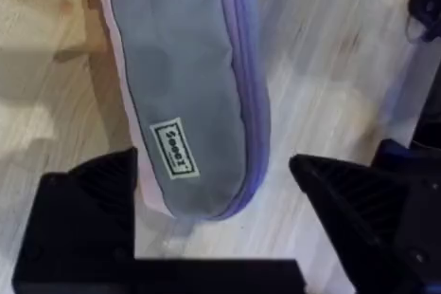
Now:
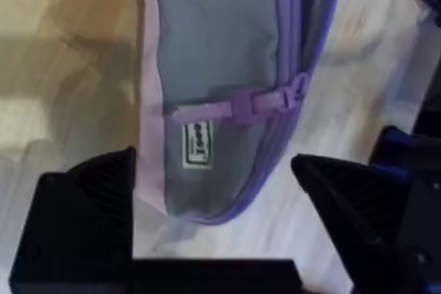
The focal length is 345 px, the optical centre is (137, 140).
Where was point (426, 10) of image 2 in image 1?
[420, 29]
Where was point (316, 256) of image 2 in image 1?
[318, 263]
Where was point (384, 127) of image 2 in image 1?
[382, 140]
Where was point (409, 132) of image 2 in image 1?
[407, 145]
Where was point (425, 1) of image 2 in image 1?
[419, 20]
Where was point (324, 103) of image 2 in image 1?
[323, 117]
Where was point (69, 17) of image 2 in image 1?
[86, 41]
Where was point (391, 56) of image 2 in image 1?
[387, 72]
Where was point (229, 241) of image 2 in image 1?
[233, 247]
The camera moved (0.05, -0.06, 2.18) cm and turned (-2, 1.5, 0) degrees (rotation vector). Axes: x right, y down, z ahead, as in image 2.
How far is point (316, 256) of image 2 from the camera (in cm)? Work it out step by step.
Same point in image 1: (318, 263)
Lens distortion: small
Without the rotation = (318, 263) rotated by (2, -1.5, 0) degrees = (305, 248)
Parallax in x = 305 − 316 = -11 px
Pixels from centre = 305 − 137 = 168 px
Depth = (focal length × move right − pixels from centre × move ahead) ÷ parallax = (345 × 0.05 − 168 × 2.18) ÷ (-11) = (17.25 − 366.24) ÷ (-11) = -348.99 ÷ (-11) = 31.7 cm
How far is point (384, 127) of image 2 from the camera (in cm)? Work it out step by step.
Same point in image 1: (382, 140)
Lens distortion: small
Without the rotation = (382, 140) rotated by (2, -1.5, 0) degrees = (369, 128)
Parallax in x = 369 − 384 = -15 px
Pixels from centre = 369 − 137 = 232 px
Depth = (focal length × move right − pixels from centre × move ahead) ÷ parallax = (345 × 0.05 − 232 × 2.18) ÷ (-15) = (17.25 − 505.76) ÷ (-15) = -488.51 ÷ (-15) = 32.6 cm
